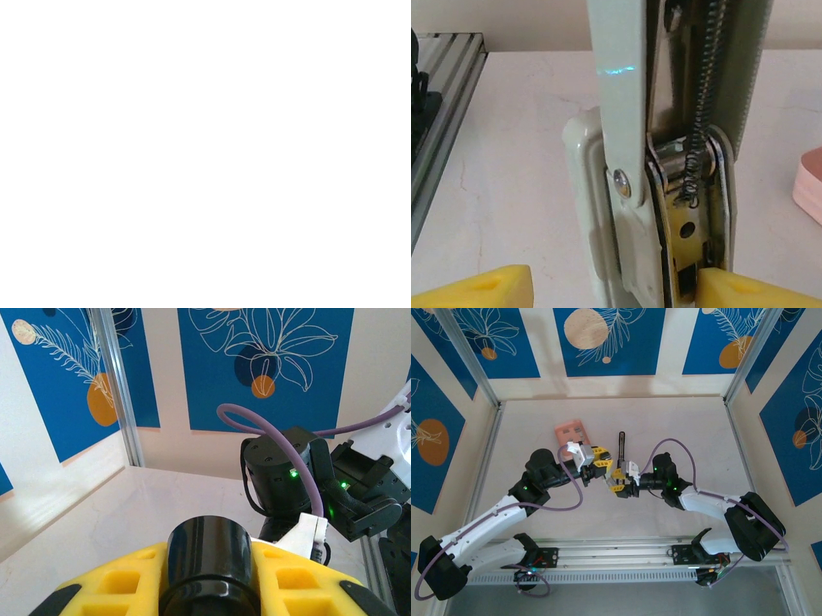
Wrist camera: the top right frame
which one closer to camera, the table near (515,119) or the point at (449,266)?

the point at (449,266)

Work out which of the stapler near (626,109) and the metal rail near (455,86) is closer to the camera.

the stapler

Would you say the point at (462,154) sits under 17cm away from the camera?

nope

What's the straight distance from the point at (440,175) over to the metal rail near (455,86)?

~17.4cm

